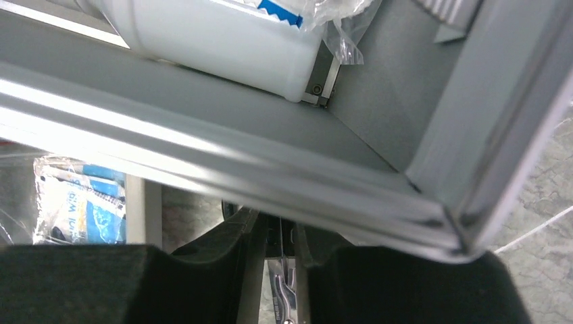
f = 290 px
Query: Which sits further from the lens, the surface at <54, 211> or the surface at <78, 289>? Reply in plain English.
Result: Between the surface at <54, 211> and the surface at <78, 289>, the one that lies farther from the camera is the surface at <54, 211>.
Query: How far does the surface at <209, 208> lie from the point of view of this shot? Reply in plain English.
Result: The surface at <209, 208> has a depth from the camera of 156 mm.
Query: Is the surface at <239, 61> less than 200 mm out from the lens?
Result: Yes.
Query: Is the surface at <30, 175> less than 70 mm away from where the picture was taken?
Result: No.
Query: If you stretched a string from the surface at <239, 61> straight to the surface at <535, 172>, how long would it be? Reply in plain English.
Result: The Euclidean distance from the surface at <239, 61> to the surface at <535, 172> measures 155 mm.
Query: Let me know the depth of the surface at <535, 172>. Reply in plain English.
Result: The distance from the camera to the surface at <535, 172> is 148 mm.
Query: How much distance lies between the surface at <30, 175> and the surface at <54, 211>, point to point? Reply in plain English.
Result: Between the surface at <30, 175> and the surface at <54, 211>, the distance is 24 mm.
